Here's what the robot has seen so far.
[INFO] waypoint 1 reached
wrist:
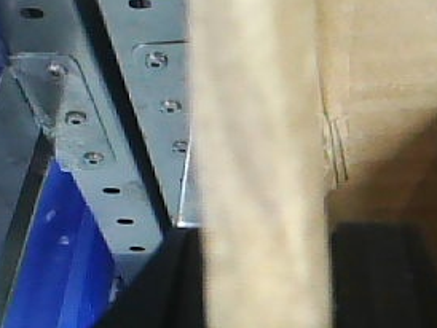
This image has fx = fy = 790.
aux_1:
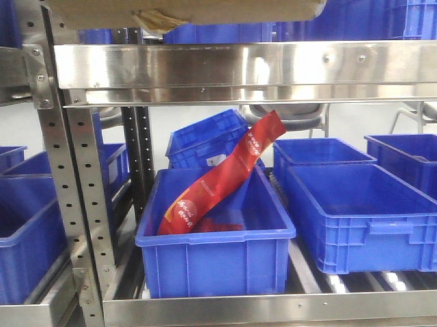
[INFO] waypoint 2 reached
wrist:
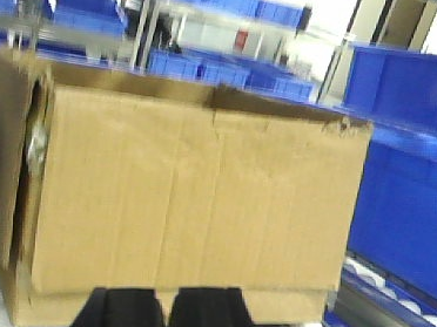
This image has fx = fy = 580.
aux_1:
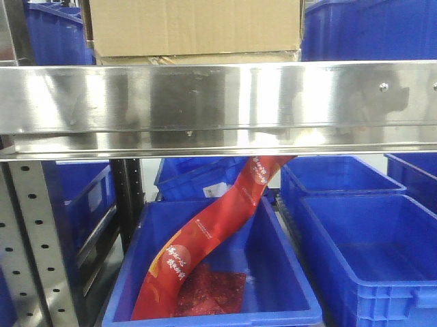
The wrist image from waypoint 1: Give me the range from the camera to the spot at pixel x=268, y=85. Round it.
about 0.07 meters
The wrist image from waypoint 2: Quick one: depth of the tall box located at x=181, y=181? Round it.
about 0.47 meters
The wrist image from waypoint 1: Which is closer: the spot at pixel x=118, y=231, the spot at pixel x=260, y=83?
the spot at pixel x=260, y=83
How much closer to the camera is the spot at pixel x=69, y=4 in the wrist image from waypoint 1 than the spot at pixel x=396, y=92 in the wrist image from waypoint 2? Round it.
0.78 meters
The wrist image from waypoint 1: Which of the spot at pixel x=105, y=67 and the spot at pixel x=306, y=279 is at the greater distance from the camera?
the spot at pixel x=105, y=67
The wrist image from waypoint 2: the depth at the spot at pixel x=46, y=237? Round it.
about 0.43 meters
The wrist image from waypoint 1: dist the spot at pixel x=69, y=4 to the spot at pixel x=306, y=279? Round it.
about 0.36 meters
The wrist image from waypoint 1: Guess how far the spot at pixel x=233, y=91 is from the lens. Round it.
about 0.07 meters
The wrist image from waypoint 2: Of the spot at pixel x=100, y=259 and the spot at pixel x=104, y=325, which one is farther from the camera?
the spot at pixel x=100, y=259
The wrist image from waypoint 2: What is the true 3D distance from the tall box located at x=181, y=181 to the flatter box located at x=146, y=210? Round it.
about 0.04 meters
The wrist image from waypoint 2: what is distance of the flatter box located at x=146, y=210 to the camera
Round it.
about 0.47 meters
